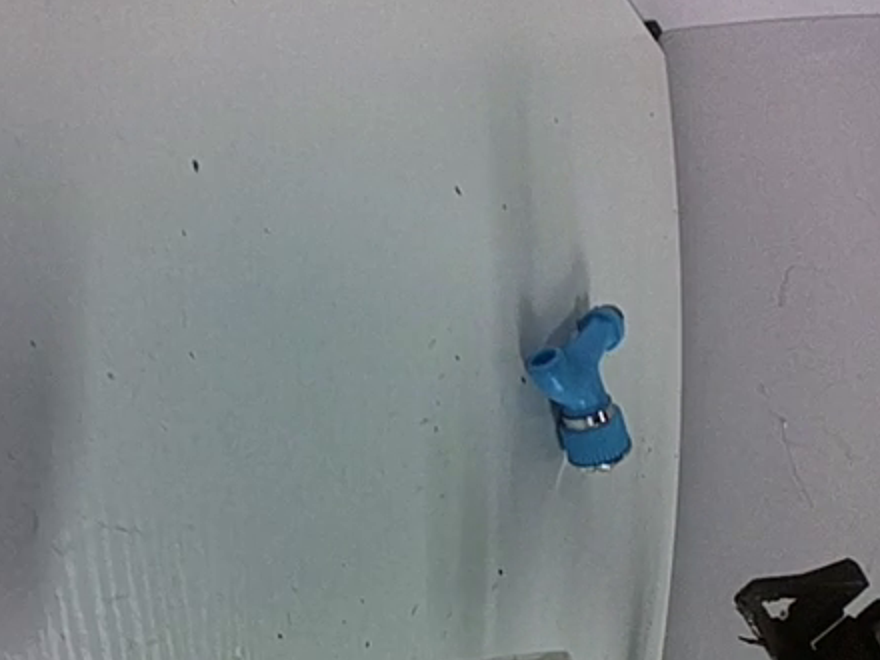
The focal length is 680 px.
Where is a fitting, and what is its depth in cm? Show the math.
Position in the image: (583, 387)
Edge pixels: (575, 332), (582, 468)
Span in the image = √((582 − 575)² + (468 − 332)²) = 136 px
Actual span ≈ 7.6 cm
Depth = focal length × actual span ÷ span in the image = 680 × 7.6 ÷ 136 = 38.0 cm
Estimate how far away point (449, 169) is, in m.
0.27
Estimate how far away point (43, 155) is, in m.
0.13
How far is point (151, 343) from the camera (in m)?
0.16
